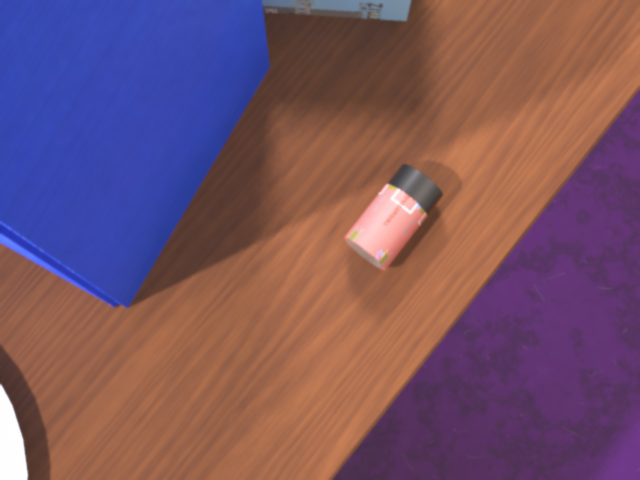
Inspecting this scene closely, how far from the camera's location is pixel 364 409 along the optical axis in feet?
2.54

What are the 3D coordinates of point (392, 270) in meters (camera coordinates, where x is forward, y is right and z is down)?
(0.790, 0.047, 0.020)

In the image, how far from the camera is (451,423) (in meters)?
1.71

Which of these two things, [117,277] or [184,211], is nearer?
[117,277]

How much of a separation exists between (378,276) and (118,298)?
16.7 centimetres

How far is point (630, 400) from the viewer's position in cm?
171.3

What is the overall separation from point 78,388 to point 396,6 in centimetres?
31.8

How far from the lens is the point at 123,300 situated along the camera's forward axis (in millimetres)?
760

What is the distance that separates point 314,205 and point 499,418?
985mm

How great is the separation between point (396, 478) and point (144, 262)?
3.314 feet

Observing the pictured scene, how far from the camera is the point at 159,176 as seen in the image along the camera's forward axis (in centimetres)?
67.7

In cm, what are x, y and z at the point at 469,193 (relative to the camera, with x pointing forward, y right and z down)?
(79.8, 9.8, -3.0)

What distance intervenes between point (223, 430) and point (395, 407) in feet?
3.14

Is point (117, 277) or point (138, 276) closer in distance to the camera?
point (117, 277)

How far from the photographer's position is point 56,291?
0.79 m

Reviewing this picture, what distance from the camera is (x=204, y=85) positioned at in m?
0.67

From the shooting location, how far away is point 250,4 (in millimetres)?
667

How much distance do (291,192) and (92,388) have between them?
0.18 metres

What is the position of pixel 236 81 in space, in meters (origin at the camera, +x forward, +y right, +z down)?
(0.737, -0.050, -0.095)

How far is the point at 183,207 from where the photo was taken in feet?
2.57
